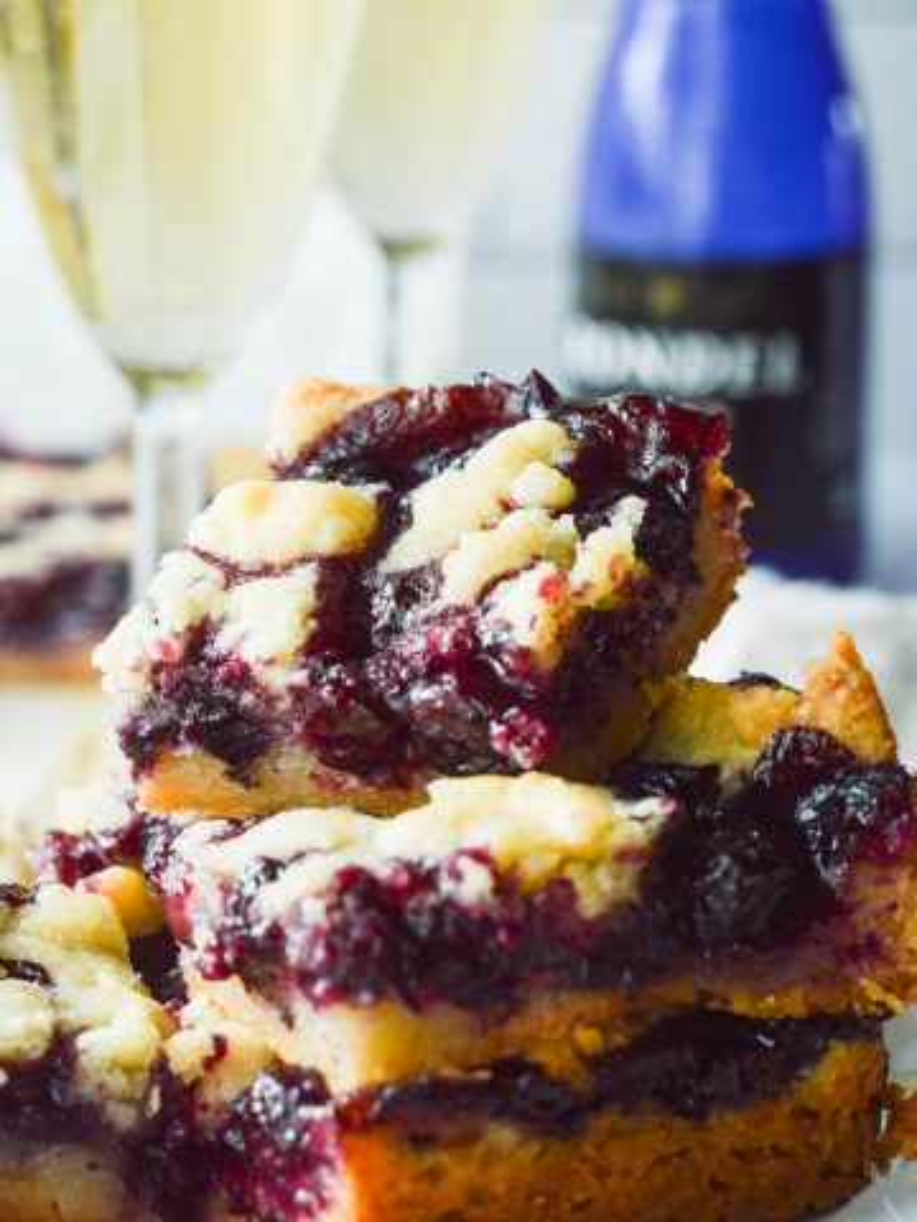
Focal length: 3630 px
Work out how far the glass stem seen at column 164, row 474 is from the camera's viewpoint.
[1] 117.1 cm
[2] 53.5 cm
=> 2
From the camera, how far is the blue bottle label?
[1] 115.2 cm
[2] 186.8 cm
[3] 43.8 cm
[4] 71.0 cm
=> 4
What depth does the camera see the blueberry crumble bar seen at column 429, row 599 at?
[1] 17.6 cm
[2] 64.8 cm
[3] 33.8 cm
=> 3
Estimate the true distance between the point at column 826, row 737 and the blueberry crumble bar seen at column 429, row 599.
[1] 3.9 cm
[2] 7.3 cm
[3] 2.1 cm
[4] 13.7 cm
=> 1
